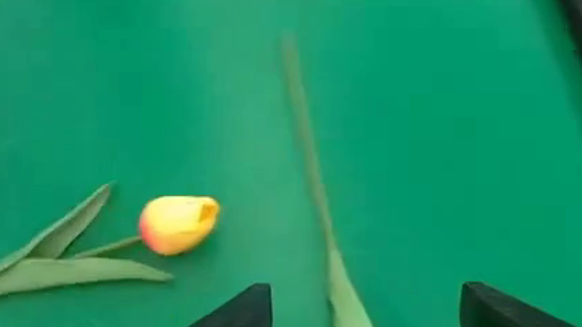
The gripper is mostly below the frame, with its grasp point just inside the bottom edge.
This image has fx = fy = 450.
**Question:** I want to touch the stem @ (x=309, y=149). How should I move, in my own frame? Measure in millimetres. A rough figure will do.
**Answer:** 17 millimetres left, 1 millimetre up and 200 millimetres forward, gripper frame.

